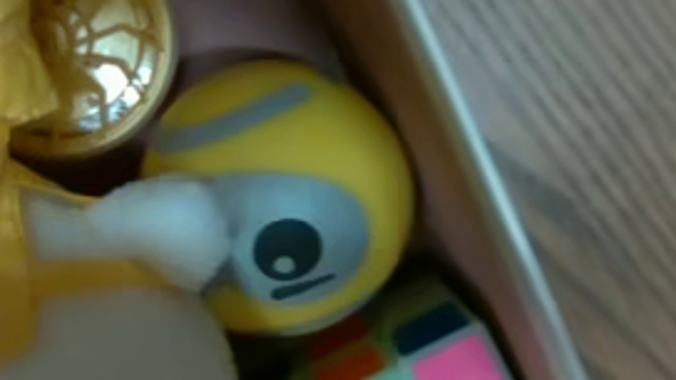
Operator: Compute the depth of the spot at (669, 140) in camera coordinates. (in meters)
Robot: ~0.219m
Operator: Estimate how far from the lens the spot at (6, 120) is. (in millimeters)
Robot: ~127mm
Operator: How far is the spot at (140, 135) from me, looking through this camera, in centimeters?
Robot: ~18.0cm
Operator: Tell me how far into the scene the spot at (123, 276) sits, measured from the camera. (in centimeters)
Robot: ~13.0cm
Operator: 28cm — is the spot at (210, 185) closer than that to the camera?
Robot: yes
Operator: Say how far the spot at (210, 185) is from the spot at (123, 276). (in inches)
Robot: ~1.0in
